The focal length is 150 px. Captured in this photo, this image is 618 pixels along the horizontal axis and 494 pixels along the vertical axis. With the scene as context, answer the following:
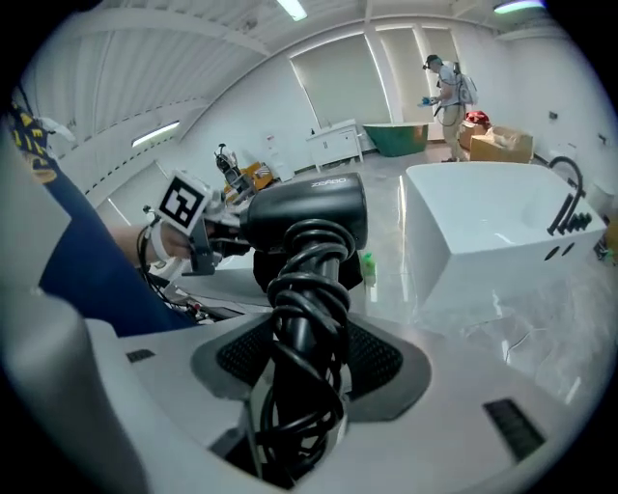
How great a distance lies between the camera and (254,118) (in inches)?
106.79

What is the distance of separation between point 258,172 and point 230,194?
3.772 ft

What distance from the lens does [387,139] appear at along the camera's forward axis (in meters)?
2.13

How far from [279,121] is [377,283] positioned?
148.07 inches

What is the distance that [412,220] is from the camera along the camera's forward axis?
83.9 cm

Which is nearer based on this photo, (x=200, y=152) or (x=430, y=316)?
(x=430, y=316)

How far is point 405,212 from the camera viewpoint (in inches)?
53.22

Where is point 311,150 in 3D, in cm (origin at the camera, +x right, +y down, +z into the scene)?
(4.2, -195.0, 273.4)

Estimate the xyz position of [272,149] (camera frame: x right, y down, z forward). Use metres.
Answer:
(-0.870, -2.241, 3.050)

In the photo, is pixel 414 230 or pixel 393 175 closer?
pixel 414 230

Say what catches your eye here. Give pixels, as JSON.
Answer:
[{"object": "barrel", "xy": [307, 215]}]

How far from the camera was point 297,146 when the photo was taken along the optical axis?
3.11m

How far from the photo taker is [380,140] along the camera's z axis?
223.3cm

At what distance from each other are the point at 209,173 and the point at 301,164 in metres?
3.14

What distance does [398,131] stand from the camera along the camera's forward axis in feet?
6.47

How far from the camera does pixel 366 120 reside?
2446mm

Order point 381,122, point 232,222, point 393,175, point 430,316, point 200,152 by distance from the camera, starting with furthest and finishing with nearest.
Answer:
point 200,152, point 381,122, point 393,175, point 430,316, point 232,222

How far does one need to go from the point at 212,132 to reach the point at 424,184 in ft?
16.04
